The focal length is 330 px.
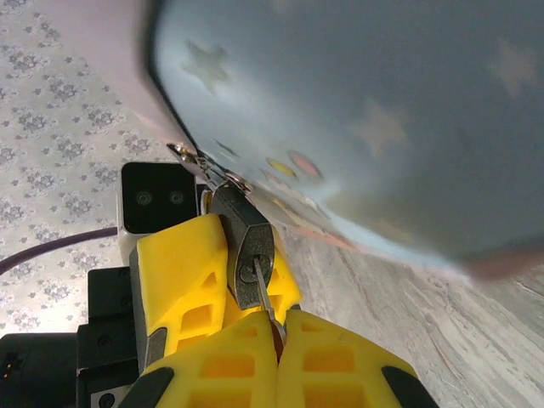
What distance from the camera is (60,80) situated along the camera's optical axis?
64.3 cm

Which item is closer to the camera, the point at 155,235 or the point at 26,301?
the point at 155,235

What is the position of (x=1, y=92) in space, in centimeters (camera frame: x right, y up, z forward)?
(-52.2, 21.5, 63.1)

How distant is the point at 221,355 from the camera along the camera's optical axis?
7.1 cm

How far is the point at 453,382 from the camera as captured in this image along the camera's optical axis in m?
0.183

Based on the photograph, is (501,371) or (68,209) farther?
(68,209)

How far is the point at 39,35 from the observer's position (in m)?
0.632

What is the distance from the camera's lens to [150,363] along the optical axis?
0.109 m

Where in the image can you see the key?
(262, 293)

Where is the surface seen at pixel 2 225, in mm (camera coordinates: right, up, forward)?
(-537, -42, 651)

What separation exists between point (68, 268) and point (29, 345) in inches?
21.90

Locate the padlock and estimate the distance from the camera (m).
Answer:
[247,250], 0.102 m

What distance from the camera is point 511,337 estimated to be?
0.464 ft

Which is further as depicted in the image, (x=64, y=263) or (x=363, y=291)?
(x=64, y=263)

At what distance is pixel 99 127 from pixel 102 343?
2.034ft

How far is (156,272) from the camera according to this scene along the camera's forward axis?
108 millimetres

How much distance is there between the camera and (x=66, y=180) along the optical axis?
2.165 feet

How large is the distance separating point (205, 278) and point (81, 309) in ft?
2.371

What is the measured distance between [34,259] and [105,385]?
2.180 feet
